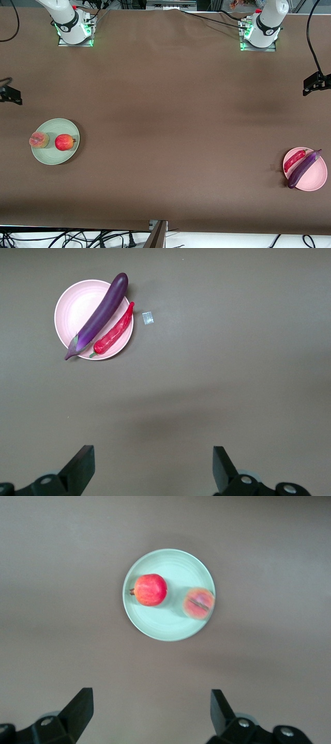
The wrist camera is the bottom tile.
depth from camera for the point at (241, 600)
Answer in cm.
Approximately 51.6 centimetres
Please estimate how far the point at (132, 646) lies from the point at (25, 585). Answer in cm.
Approximately 32.2 centimetres
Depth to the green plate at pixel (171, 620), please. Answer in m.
Approximately 0.525 metres
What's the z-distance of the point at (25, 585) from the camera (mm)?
Approximately 517 millimetres
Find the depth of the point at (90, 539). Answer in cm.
Approximately 49.1 centimetres
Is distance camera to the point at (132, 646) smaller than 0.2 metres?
No
